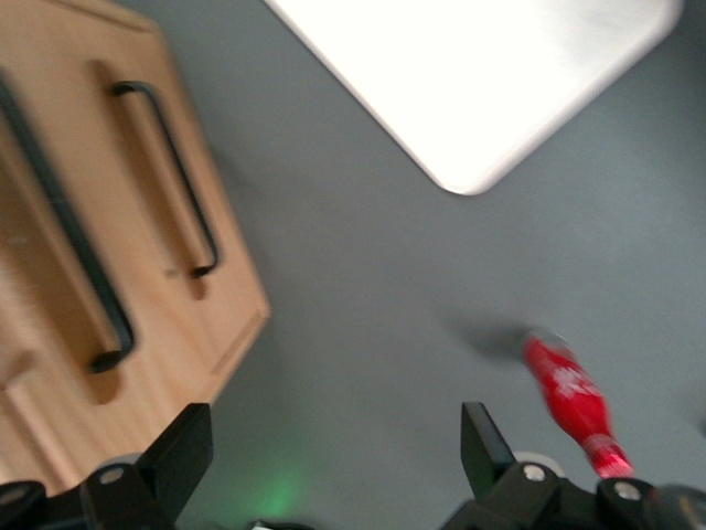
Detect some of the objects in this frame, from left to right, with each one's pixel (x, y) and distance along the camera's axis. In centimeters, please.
wooden cabinet: [98, 120]; 31.0 cm
white board: [468, 88]; 43.2 cm
red bottle: [576, 404]; 40.1 cm

